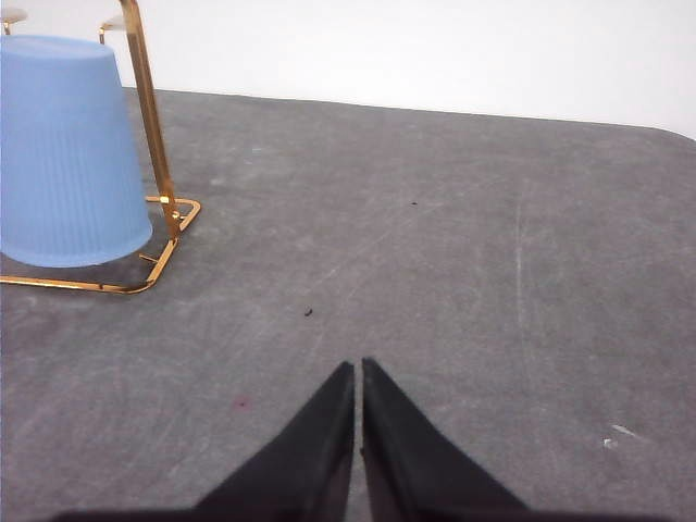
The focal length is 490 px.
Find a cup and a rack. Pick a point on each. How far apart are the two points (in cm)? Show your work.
Cup: pixel (69, 152), depth: about 24.8 cm
Rack: pixel (153, 131), depth: about 30.4 cm
Difference across the image: about 3.2 cm
Depth difference = 30.4 - 24.8 = 5.6 cm
Straight-line distance = sqrt(difference across the image^2 + depth difference^2) = sqrt(3.2^2 + 5.6^2) = 6.4 cm
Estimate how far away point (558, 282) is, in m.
0.357
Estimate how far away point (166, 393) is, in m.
0.254
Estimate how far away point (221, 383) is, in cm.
26.1
